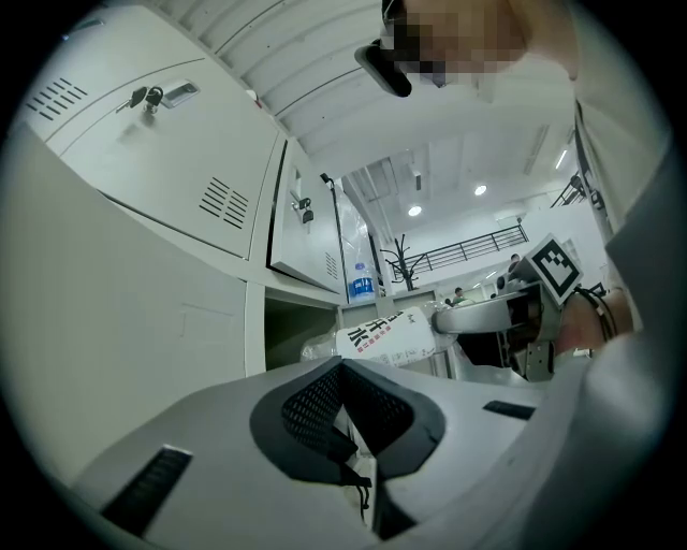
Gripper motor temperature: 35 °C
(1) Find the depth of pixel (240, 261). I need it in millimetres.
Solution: 193
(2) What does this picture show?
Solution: It shows a gripper's wide-angle view of pale metal lockers with keys in their locks, inside a bright white room.
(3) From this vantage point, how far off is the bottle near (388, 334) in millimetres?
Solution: 165
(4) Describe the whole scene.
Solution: A fisheye camera looks out over a gripper toward a white-labelled item with Chinese writing, next to pale lockers with keys hanging from them. A person's arm and a black-and-white square marker are on the right. Behind them is a bright indoor space with ceiling lights, a black railing and people in the distance.
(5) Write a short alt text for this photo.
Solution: Fisheye view from a gripper beside pale lockers, with a white-labelled item lying ahead of it.
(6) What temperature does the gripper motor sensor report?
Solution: 35 °C
